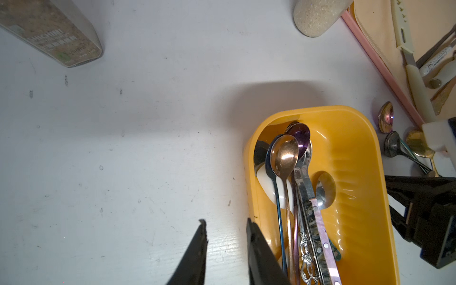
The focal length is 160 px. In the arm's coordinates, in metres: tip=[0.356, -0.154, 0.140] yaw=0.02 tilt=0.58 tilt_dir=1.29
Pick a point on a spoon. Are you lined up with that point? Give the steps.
Spoon: at (285, 149)
Where the gripper would land: (209, 187)
Error right in the picture ≈ 0.092 m
Error up in the picture ≈ 0.047 m
Picture right, in the arm's axes = (cos(yaw), sin(yaw)) = (cos(0.02), sin(0.02)) = (1.000, 0.020)
Picture up, in the arm's axes = (-sin(yaw), cos(yaw)) = (-0.020, 1.000)
Move = error right * picture right + error up * picture up = 0.092 * (1.000, 0.020) + 0.047 * (-0.020, 1.000) = (0.091, 0.049) m
New position = tip + move = (0.356, -0.154) + (0.091, 0.049) = (0.447, -0.105) m
Length of the move = sqrt(0.091^2 + 0.049^2) = 0.103 m
Lined up (within 0.02 m)? 0.103 >= 0.02, so no
